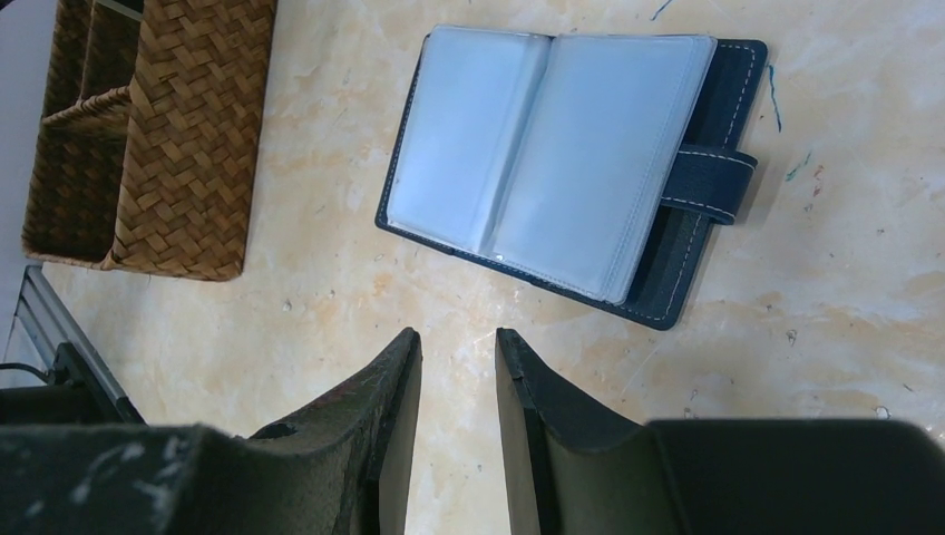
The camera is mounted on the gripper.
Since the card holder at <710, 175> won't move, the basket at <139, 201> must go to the right in the image to meet it.
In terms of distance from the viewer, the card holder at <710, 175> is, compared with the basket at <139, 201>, closer.
